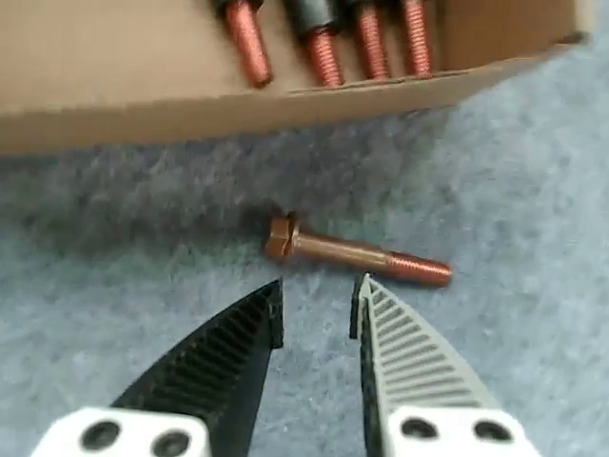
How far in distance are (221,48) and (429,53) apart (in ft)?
0.24

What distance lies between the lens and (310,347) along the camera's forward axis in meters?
0.16

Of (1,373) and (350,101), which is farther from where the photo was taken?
(1,373)

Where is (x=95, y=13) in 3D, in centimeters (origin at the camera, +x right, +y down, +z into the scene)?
(-7.0, -7.2, 14.5)

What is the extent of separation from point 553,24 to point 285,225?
9.6cm

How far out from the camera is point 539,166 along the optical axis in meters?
0.17

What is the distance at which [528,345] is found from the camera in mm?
176

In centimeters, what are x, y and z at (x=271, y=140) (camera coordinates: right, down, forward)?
(-1.2, -3.2, 15.7)

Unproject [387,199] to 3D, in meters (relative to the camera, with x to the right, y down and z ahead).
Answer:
(0.032, -0.011, 0.164)

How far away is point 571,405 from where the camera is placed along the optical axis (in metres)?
0.18

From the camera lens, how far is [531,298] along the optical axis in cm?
17.6

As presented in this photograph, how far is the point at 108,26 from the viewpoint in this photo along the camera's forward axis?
0.15m

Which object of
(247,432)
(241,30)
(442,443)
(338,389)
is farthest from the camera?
(338,389)

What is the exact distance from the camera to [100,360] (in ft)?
0.50

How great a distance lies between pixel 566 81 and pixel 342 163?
100 millimetres

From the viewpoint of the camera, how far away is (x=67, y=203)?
0.15 metres

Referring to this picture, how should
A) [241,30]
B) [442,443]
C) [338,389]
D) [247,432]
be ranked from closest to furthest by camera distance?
[442,443], [247,432], [241,30], [338,389]

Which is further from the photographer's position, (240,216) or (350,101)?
(240,216)

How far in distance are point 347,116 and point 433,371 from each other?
90 millimetres

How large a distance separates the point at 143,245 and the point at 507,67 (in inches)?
4.98

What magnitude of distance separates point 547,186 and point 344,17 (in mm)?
105

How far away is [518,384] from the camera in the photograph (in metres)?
0.18
